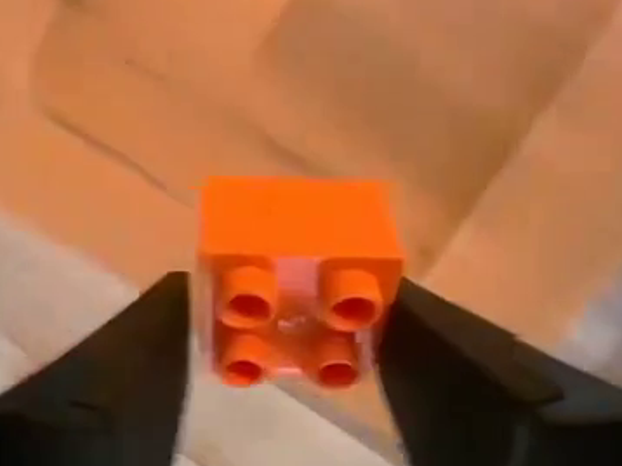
How wide must the gripper open to fit around the small orange cube? No need to be exact.
0.03 meters
Tell me how far into the scene the small orange cube sits, measured from the camera.
A) 0.01 meters
B) 0.04 meters
C) 0.02 meters
D) 0.09 meters
D
